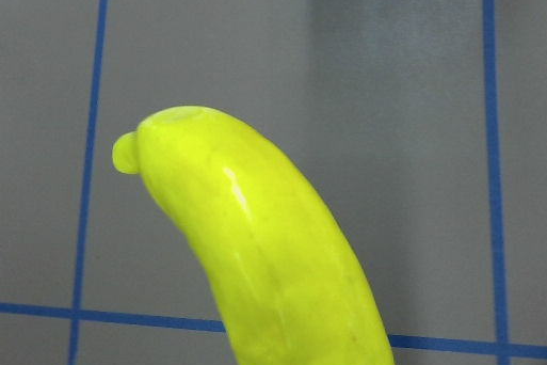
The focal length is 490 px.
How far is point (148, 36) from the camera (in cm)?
52.6
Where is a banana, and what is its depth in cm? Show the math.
Pixel: (291, 290)
Edge pixels: (214, 296), (337, 224)
Span in the image = sqrt((337 - 214)**2 + (296 - 224)**2) = 143 px
Physical span ~ 3.9 cm
Depth = focal length * physical span / span in the image = 490 * 3.9 / 143 = 13.4 cm
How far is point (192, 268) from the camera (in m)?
0.47
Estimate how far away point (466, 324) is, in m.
0.41
